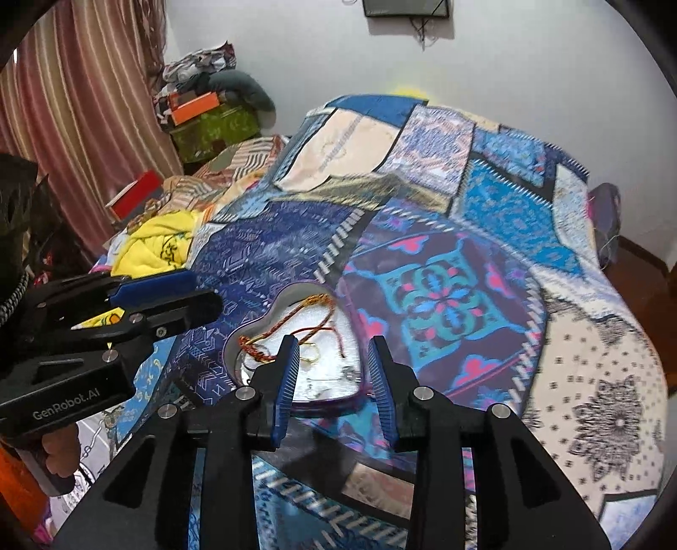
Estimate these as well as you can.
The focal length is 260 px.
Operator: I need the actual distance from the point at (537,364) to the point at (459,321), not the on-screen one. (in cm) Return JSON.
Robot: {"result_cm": 8.5}
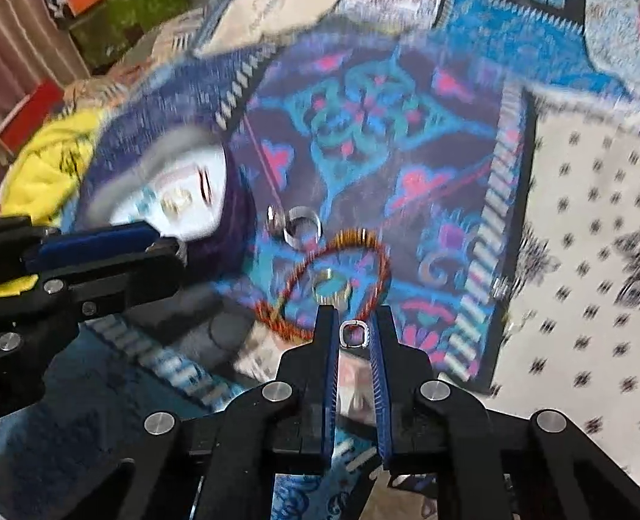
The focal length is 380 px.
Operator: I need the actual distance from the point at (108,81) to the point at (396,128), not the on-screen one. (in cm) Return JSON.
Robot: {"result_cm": 98.5}
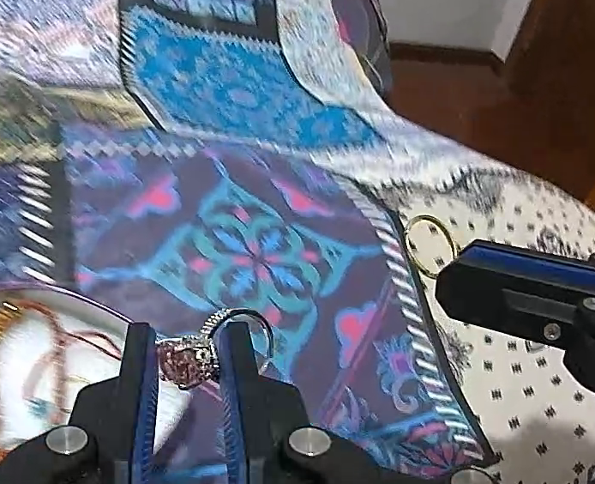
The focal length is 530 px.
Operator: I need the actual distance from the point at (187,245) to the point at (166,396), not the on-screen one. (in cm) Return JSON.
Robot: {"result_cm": 9.2}
